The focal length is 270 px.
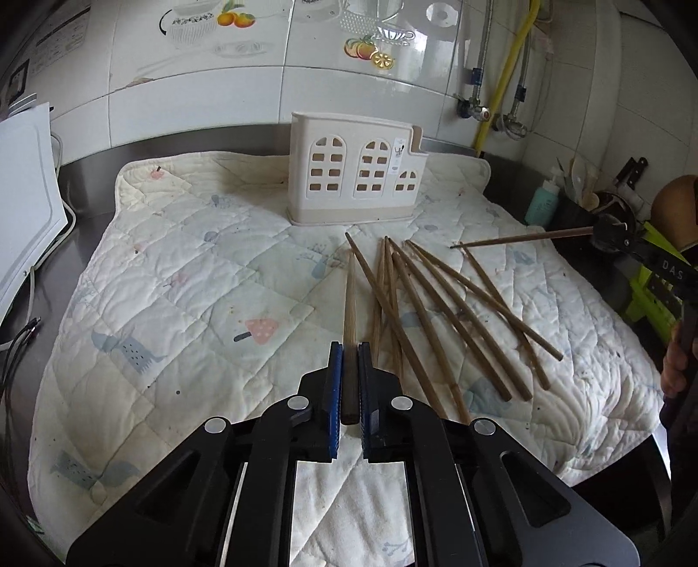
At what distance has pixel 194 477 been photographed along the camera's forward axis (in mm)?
41

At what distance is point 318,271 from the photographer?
0.893 feet

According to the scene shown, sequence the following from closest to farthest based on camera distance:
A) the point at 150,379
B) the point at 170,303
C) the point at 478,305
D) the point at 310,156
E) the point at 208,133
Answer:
the point at 150,379 < the point at 170,303 < the point at 478,305 < the point at 310,156 < the point at 208,133

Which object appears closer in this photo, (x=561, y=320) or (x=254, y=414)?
(x=254, y=414)

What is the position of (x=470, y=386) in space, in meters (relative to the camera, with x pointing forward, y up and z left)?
(0.187, -0.083, -0.094)

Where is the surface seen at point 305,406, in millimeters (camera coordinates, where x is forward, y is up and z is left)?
(72, -36, 13)

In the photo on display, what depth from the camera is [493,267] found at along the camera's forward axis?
1.095 feet

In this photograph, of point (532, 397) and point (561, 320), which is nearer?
point (532, 397)

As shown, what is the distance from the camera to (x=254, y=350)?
188mm

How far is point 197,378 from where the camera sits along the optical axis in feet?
0.521

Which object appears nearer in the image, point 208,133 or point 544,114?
point 208,133

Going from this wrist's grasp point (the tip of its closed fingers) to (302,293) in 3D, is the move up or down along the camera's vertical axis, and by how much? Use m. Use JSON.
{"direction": "up", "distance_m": 0.024}

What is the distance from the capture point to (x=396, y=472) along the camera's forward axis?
133mm

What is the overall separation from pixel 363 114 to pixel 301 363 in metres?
0.454

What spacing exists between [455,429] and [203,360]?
0.176 m

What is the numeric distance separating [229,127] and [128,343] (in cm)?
36.6

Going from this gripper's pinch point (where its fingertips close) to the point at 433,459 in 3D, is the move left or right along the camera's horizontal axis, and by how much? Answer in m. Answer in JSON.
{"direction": "right", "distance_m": 0.019}

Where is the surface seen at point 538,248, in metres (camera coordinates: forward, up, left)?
(0.409, 0.061, -0.346)

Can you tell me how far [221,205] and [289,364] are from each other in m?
0.293

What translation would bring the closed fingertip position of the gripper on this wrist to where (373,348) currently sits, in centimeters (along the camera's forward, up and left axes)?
(7.7, -1.7, -1.7)

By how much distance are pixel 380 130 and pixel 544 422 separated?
0.353 metres

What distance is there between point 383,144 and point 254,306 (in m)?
0.245

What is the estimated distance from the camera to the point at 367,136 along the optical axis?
0.291 m

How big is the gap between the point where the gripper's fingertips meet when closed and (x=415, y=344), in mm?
102

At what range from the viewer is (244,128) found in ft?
1.199

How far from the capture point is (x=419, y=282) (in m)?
0.282

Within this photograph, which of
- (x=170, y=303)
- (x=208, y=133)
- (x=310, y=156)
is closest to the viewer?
(x=170, y=303)
